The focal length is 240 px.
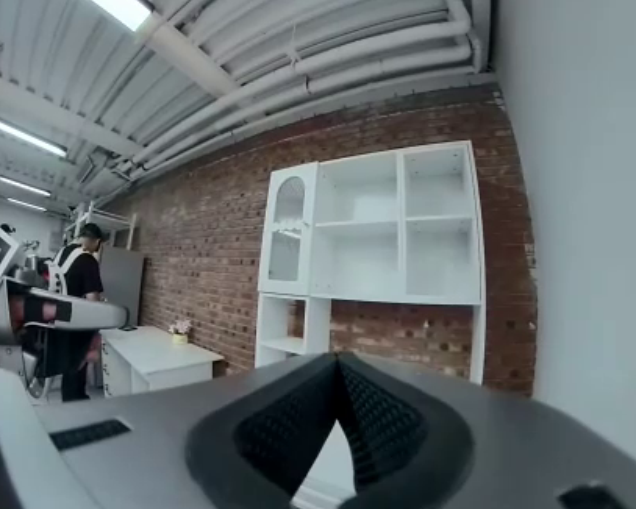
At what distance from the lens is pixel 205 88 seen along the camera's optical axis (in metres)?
1.509

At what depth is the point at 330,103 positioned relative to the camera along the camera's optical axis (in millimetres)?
1444

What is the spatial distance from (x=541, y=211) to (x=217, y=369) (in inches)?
86.31

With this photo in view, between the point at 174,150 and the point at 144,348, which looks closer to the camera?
the point at 144,348

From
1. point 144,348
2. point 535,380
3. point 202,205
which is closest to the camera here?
point 535,380

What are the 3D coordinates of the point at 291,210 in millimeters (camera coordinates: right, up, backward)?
(-131, 216, -1130)

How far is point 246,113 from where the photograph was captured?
5.010ft

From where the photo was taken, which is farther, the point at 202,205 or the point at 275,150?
the point at 202,205

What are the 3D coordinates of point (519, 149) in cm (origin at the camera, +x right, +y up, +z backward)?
(101.5, 52.9, -87.1)

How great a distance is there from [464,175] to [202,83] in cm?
190.3

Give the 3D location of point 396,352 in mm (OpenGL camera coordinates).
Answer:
(379, -491, -1085)

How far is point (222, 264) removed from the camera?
1.767 m

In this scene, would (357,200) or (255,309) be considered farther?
(255,309)

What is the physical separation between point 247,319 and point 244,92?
1.509 meters

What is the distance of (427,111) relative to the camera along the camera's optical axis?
3.813ft

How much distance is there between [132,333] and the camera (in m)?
1.754

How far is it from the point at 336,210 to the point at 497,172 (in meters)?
0.873

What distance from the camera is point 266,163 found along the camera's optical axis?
1718 mm

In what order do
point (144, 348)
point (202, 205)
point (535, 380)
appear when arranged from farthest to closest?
point (202, 205)
point (144, 348)
point (535, 380)

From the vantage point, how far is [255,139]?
6.028 ft

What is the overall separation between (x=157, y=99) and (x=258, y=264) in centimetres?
199.6

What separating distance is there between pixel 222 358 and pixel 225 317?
0.963 ft

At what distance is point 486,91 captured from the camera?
3.252 feet
